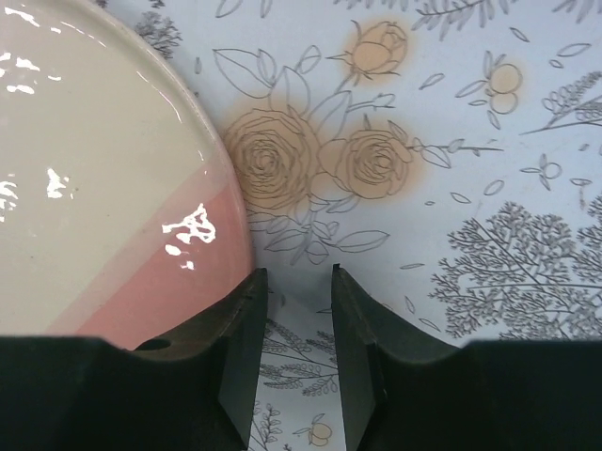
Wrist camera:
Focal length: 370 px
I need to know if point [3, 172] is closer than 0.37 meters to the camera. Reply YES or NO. YES
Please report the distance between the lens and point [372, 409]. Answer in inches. 2.4
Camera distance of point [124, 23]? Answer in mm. 137
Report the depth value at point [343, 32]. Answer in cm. 12.9
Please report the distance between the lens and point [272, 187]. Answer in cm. 14.7
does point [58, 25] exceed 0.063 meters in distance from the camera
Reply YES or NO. YES
